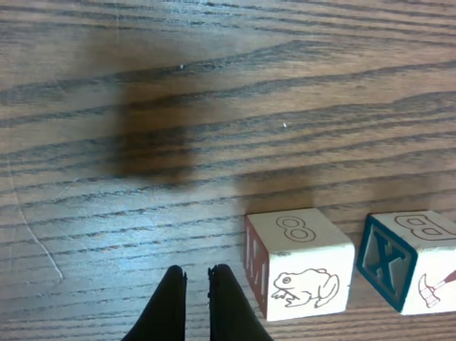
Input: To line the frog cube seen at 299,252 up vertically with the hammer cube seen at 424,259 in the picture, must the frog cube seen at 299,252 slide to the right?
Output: Yes
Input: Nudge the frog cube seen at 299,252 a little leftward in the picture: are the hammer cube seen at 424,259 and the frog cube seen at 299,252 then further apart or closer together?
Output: Further apart
